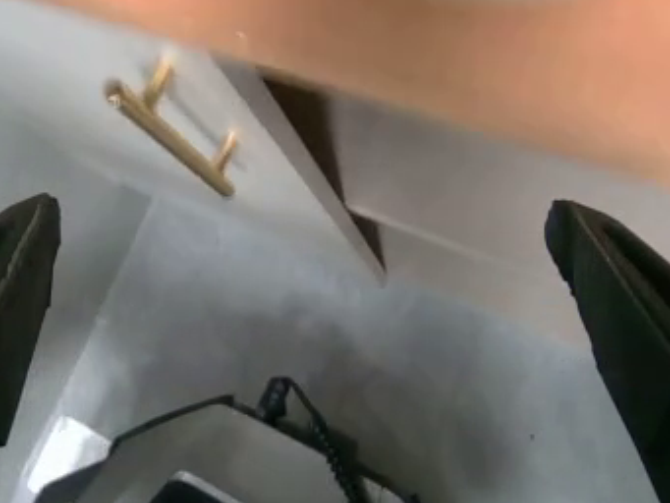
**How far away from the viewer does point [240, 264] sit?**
99.1 centimetres.

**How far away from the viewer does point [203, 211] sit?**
101.1 centimetres.

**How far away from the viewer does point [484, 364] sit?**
91.4 centimetres.

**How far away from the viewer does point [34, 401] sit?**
99.9 centimetres.

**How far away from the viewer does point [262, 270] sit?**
98.3 centimetres.

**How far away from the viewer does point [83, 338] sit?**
102.3 centimetres.

